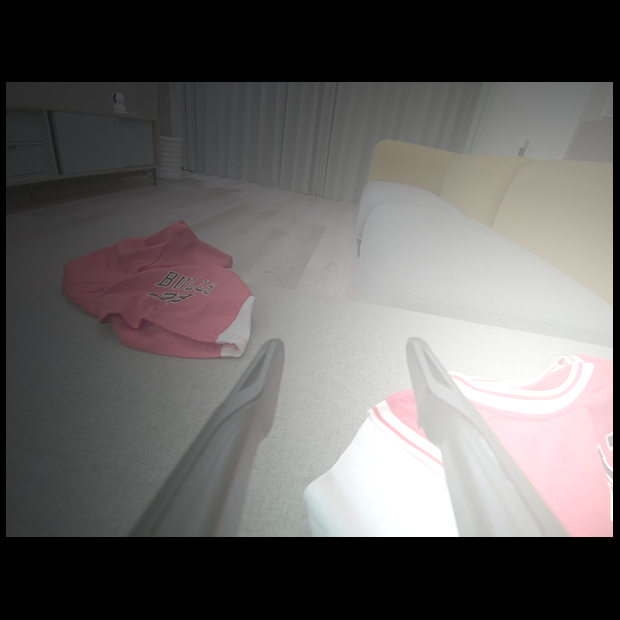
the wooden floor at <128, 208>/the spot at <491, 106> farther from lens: spot at <491, 106>
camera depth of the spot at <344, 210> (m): 3.02
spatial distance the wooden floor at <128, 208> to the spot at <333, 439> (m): 2.26
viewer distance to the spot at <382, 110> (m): 3.12
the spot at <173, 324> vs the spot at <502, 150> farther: spot at <502, 150>
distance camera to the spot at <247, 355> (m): 0.26
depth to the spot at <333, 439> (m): 0.20
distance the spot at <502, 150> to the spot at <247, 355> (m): 2.74
